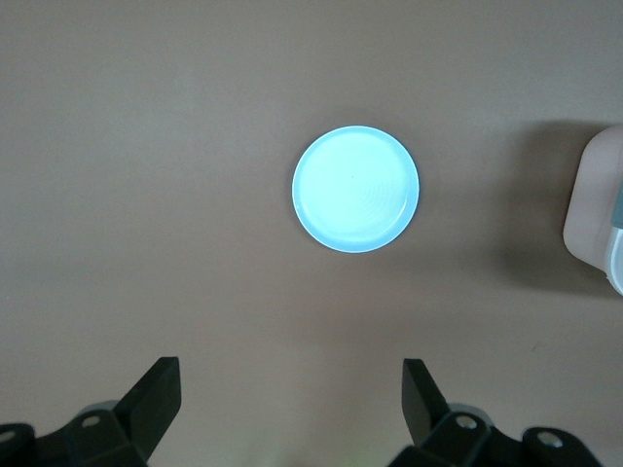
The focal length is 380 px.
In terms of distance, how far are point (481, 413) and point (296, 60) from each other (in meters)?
0.645

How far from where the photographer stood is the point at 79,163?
58.5 cm

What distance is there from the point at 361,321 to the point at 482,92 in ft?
1.283

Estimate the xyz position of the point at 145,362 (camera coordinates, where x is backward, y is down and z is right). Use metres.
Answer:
(-0.649, 0.216, -0.292)

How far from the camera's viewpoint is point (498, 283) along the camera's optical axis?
59.5 cm

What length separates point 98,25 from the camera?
1.781 ft

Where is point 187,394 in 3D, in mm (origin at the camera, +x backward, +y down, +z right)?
(-658, 275, -223)

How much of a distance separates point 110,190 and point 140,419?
559 millimetres

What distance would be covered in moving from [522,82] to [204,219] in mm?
511

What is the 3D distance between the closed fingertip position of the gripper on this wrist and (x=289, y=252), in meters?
0.438

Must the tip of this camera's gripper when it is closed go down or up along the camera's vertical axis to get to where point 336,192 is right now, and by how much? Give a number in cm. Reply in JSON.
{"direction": "up", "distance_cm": 13.1}

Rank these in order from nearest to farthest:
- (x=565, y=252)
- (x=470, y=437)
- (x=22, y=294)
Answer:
(x=470, y=437)
(x=565, y=252)
(x=22, y=294)

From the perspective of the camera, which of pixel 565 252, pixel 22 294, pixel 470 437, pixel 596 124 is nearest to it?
pixel 470 437

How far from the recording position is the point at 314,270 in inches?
23.77

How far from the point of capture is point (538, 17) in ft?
1.696

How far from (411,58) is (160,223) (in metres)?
0.453

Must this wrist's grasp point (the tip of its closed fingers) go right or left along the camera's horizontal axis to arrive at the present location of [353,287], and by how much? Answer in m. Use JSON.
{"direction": "right", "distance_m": 0.073}

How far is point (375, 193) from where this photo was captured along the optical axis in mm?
569

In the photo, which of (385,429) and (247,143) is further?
(385,429)

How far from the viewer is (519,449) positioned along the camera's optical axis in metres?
0.100

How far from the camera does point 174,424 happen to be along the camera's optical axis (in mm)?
672

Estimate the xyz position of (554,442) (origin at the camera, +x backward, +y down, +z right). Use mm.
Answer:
(-94, 51, 60)

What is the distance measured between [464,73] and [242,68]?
1.048 feet

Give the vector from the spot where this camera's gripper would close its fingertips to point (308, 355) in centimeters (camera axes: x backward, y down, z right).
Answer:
(-47.0, 13.6, -0.1)

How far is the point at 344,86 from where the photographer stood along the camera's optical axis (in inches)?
21.49

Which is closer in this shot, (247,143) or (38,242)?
(247,143)

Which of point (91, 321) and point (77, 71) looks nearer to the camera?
point (77, 71)
